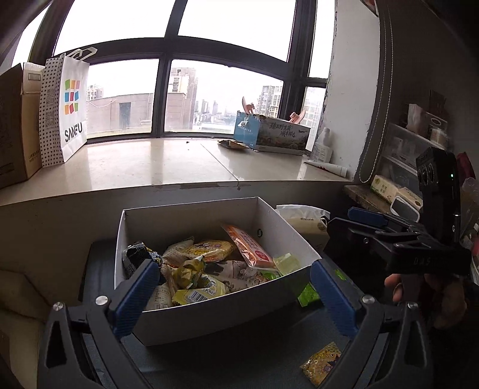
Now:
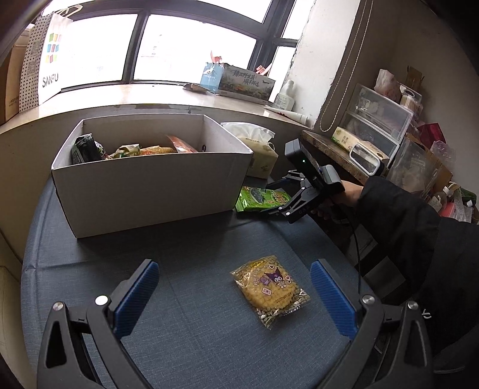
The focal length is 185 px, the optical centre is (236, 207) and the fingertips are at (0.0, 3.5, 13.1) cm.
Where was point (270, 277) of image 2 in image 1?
[331, 364]
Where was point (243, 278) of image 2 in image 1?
[310, 369]
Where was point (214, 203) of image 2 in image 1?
[280, 303]
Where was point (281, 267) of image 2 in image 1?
[340, 352]
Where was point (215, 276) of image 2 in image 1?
[286, 371]
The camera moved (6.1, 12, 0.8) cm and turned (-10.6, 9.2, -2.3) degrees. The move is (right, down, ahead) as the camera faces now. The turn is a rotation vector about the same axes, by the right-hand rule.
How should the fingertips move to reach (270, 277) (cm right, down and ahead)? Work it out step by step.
In image 1: (331, 364)
Lens distortion: too large to triangulate
Depth by eye ≈ 23.6 cm
Right of the camera ≈ 4.6 cm
Down from the camera ≈ 9.5 cm
Offset = (right, down, depth) - fingertips = (4.6, 9.5, 23.6) - (0.0, 3.5, 13.1) = (4.6, 6.0, 10.5) cm
Between the fingers? no
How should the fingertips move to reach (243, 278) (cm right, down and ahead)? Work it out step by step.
In image 1: (310, 369)
Lens distortion: too large to triangulate
Depth by eye ≈ 22.9 cm
Right of the camera ≈ 1.0 cm
Down from the camera ≈ 9.3 cm
Offset = (right, down, depth) - fingertips = (1.0, 9.3, 22.9) - (0.0, 3.5, 13.1) = (1.0, 5.8, 9.8) cm
Between the fingers? no
